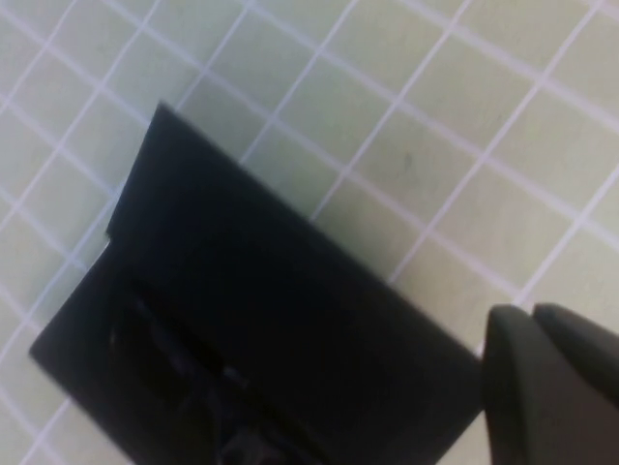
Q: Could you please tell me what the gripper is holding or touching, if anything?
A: The gripper appears to be at the edge of a black object, but it isn't clear whether it is touching it.
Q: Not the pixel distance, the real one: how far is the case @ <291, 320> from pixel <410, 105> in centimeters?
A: about 12.4 centimeters
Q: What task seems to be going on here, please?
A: Possibly opening or closing a black case
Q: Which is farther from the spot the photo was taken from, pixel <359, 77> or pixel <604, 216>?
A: pixel <359, 77>
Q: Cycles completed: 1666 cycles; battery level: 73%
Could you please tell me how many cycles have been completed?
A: 1666 cycles
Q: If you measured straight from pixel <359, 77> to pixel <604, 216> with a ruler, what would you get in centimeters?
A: about 13.0 centimeters
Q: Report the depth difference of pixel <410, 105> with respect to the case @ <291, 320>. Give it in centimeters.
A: about 5.4 centimeters
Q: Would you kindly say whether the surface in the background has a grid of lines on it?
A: Yes, the surface has a grid of lines on it.
